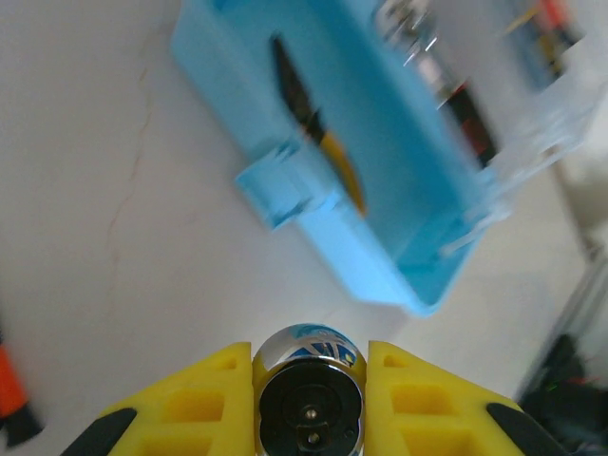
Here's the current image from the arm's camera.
the surface at column 194, row 289 depth estimate = 24.5 cm
depth reading for the surface at column 205, row 396 = 6.7 cm
nearer the camera, the surface at column 138, row 316 or the surface at column 327, row 294 = The surface at column 138, row 316
measured depth of the surface at column 363, row 360 = 8.1 cm
estimated 3D distance, the surface at column 576, row 296 to the surface at column 327, row 294 = 44.7 cm
the surface at column 260, row 425 vs the surface at column 576, row 296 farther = The surface at column 576, row 296
